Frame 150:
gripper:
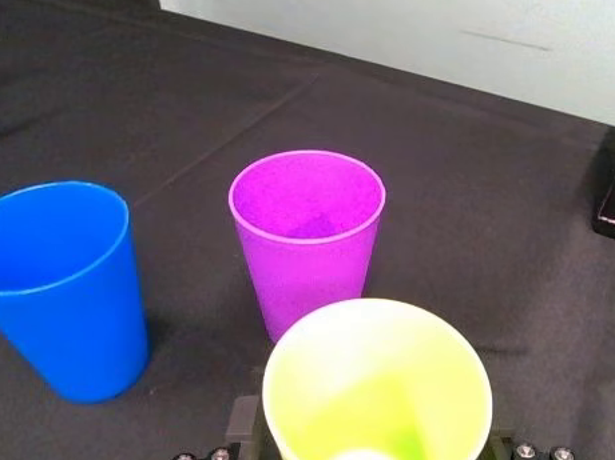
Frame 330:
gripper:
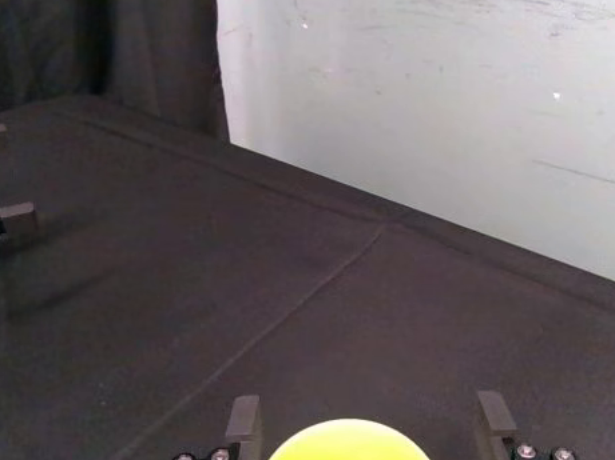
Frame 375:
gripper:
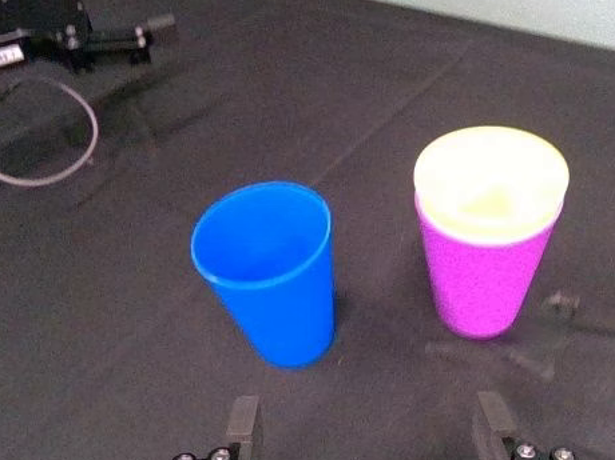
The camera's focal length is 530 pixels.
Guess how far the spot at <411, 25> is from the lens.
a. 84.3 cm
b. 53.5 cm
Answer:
b
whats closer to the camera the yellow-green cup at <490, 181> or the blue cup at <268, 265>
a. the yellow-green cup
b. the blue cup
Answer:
a
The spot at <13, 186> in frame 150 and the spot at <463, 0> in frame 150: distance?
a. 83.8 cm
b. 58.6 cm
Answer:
b
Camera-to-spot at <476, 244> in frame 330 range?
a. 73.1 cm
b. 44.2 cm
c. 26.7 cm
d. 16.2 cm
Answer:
b
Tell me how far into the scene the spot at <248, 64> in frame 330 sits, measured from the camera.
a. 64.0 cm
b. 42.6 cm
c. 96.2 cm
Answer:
c
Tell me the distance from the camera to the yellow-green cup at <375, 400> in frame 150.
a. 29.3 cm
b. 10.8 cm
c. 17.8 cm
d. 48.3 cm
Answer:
c
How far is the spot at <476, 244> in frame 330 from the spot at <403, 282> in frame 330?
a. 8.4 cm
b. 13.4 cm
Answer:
a
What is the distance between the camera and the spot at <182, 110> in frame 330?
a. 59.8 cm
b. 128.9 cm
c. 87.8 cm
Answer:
c
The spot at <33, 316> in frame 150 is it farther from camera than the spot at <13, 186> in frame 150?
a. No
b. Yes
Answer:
a
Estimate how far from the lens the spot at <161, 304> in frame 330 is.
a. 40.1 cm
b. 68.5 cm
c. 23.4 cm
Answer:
a
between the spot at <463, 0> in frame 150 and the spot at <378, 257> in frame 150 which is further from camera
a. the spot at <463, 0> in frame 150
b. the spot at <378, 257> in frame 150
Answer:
a
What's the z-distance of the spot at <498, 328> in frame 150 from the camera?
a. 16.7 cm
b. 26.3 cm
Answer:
b
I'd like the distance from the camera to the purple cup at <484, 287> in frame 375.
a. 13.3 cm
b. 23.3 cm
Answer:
b
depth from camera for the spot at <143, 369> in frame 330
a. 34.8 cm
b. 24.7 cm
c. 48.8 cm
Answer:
a
